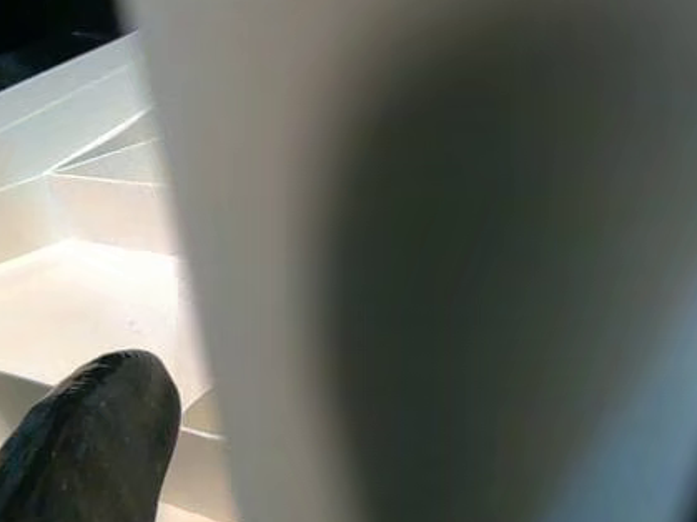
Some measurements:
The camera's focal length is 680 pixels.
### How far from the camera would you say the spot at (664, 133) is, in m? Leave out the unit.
0.091

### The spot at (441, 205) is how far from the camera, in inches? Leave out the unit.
2.8

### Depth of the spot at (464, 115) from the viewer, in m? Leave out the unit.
0.069

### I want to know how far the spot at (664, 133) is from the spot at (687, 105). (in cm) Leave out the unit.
1.2

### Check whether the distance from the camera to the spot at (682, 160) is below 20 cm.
Yes.

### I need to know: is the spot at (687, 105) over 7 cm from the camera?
Yes.

